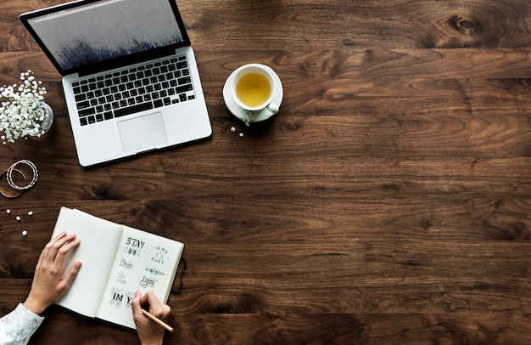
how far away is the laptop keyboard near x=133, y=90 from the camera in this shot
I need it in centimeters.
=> around 165.7cm
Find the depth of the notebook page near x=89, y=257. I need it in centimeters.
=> around 164.2cm
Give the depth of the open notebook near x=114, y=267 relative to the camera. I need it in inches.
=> around 64.6in
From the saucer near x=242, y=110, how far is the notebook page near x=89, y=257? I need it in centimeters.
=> around 48.3cm
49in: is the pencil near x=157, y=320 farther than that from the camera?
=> yes
